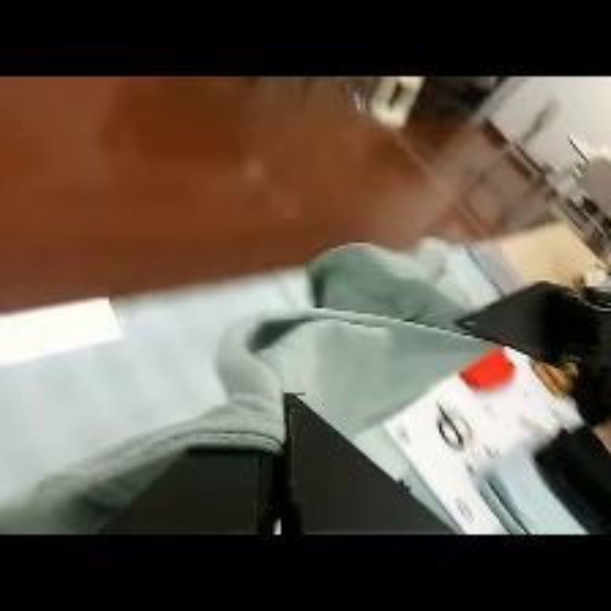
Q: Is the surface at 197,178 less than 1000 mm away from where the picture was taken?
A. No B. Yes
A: A.
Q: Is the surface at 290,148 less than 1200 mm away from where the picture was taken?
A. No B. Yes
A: A.
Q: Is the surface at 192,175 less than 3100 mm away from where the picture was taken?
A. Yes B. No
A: A.
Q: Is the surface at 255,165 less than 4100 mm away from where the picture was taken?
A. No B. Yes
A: B.
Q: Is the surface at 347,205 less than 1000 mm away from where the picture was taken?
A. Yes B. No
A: B.
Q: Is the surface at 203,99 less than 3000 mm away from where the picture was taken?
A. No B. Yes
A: B.
